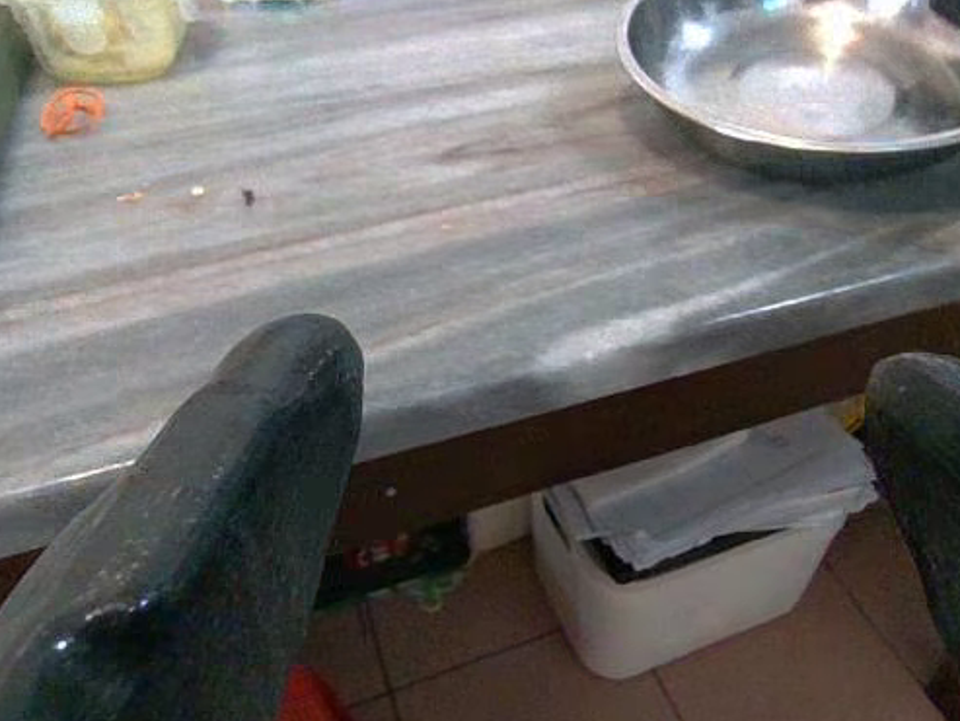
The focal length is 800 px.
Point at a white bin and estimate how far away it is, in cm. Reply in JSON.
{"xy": [624, 628], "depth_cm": 80.0}
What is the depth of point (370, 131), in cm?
30.1
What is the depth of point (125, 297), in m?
0.211
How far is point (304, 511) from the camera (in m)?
0.079
